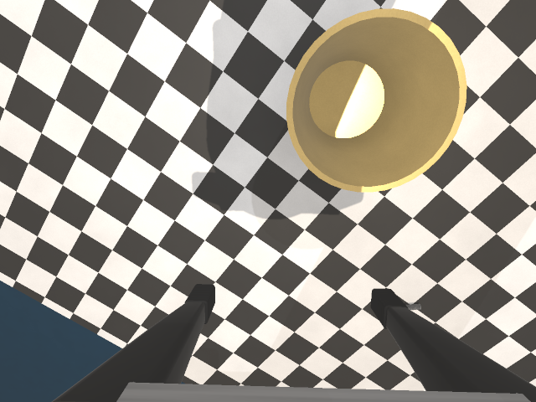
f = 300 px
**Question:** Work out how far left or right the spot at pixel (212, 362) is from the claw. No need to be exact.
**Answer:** Probably 3in to the left.

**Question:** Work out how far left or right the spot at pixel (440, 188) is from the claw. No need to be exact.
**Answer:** Probably 5in to the right.

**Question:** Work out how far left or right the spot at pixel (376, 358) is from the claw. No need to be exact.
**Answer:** Probably 4in to the right.

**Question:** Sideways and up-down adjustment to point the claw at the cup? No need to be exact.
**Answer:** You'd go 2in to the right and 4in up.

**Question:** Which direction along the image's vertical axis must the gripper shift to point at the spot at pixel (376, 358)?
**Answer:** Down, in the image.

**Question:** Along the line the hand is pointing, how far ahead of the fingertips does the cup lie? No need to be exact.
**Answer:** Estimated 3in.

